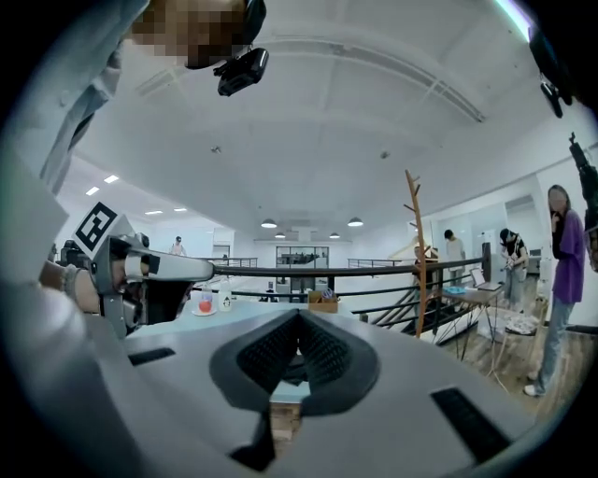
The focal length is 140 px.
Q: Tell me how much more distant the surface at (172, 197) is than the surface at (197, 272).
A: Around 2.15 m
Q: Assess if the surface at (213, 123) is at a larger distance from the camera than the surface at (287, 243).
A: No
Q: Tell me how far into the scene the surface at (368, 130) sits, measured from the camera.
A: Around 2.24 m
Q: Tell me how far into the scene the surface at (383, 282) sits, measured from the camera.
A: Around 2.61 m
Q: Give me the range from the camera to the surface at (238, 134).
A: Around 2.38 m
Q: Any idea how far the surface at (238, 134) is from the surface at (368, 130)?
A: Around 2.64 m
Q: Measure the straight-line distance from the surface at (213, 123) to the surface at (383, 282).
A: Around 4.66 m
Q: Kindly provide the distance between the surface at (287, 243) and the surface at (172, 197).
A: Around 5.37 m
